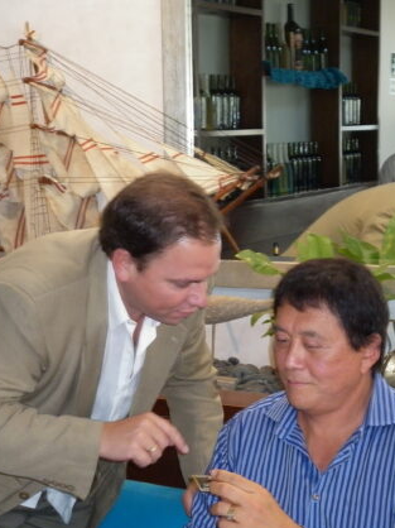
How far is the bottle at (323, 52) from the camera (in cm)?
730.0
